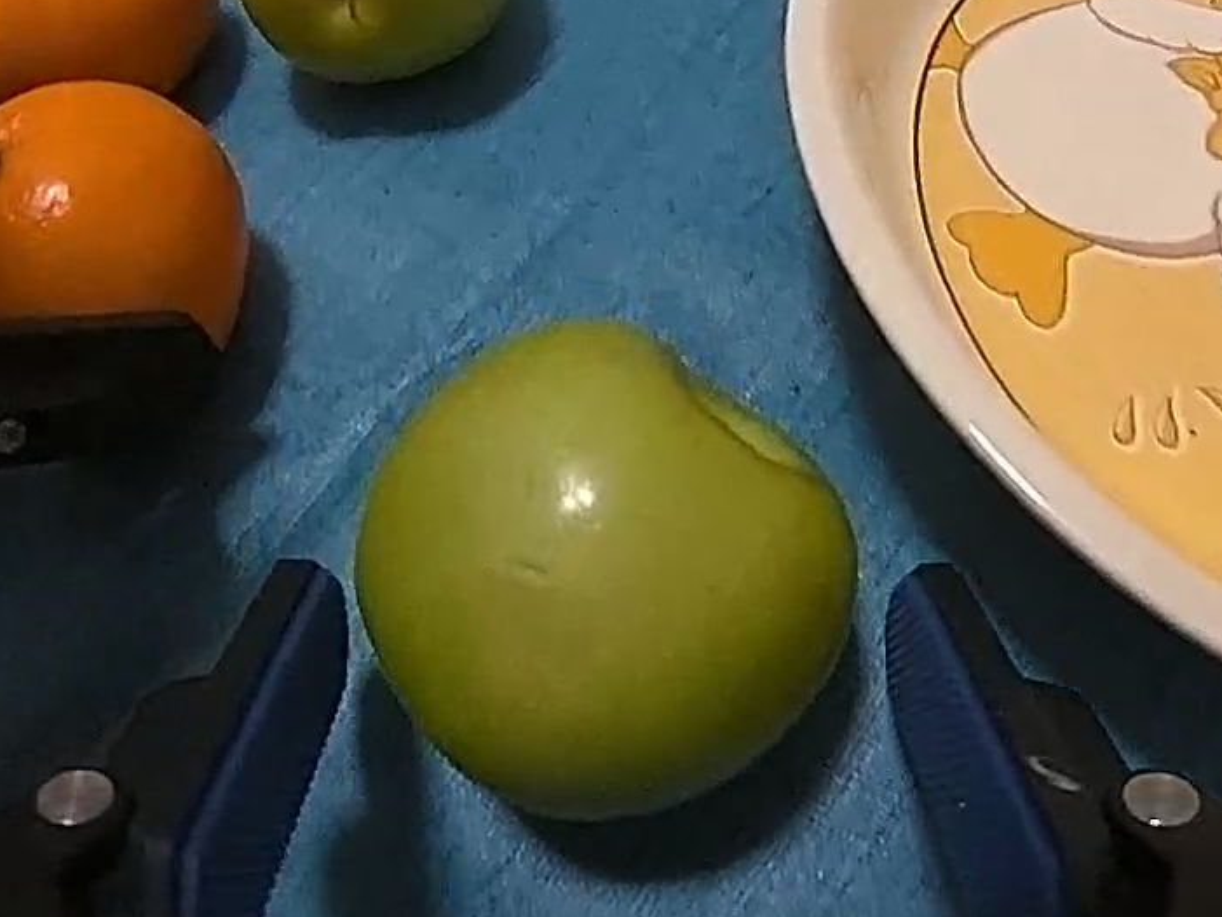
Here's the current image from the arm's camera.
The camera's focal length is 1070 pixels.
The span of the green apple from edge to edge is 0.050 meters.
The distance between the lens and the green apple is 0.095 meters.
